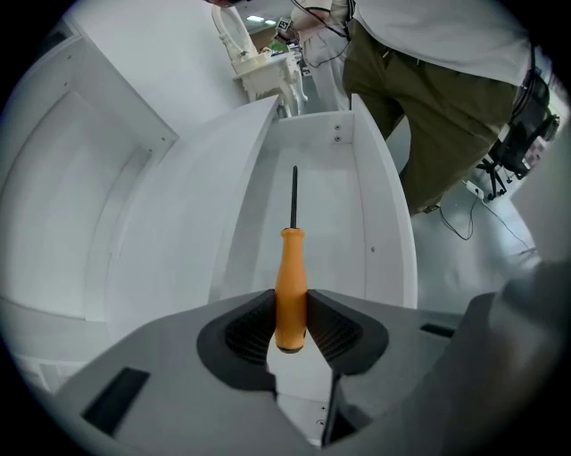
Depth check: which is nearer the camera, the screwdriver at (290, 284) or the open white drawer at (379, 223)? screwdriver
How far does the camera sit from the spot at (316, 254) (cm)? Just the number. 21.2
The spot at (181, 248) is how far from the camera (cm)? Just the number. 13.0
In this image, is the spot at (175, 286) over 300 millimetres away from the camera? No
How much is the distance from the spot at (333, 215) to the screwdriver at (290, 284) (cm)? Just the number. 15.9
